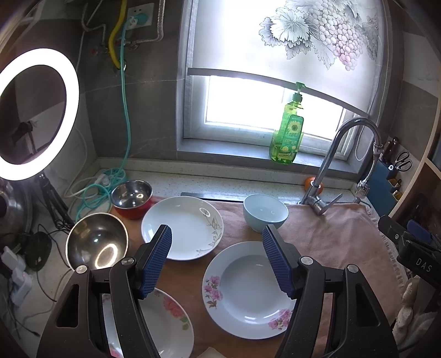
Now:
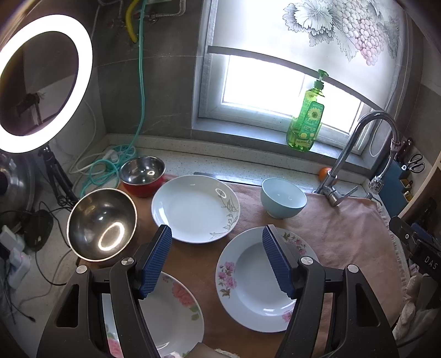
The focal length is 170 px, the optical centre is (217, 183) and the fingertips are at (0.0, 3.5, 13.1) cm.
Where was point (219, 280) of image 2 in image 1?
[206, 293]
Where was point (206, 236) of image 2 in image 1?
[193, 253]
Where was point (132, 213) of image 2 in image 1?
[123, 235]
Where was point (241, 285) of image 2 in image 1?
[227, 297]
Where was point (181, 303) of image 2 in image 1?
[172, 314]
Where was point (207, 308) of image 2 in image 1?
[196, 318]
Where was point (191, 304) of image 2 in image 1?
[181, 315]
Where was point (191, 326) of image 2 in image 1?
[182, 335]
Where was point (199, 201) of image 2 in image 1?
[185, 221]
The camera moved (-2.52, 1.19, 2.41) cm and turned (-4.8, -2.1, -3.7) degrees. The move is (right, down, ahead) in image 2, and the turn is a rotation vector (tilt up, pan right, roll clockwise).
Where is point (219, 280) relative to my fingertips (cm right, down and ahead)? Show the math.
Same point in image 1: (206, 293)
Lens distortion: too large to triangulate
Depth ≈ 23.6 cm
Right of the camera ≈ 0.4 cm
Down from the camera ≈ 15.3 cm
From the fingertips = (right, down, depth) - fingertips = (0.4, 15.3, 23.6) - (0.0, 3.5, 13.1) = (0.4, 11.8, 10.5) cm
Between the fingers? no
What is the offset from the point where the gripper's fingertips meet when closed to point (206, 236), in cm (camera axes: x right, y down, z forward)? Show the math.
Same point in image 1: (193, 253)
Lens distortion: too large to triangulate
Depth ≈ 31.1 cm
Right of the camera ≈ -2.1 cm
Down from the camera ≈ 10.1 cm
From the fingertips = (right, down, depth) - fingertips = (-2.1, 10.1, 31.1) - (0.0, 3.5, 13.1) = (-2.1, 6.6, 18.0) cm
Between the fingers? no
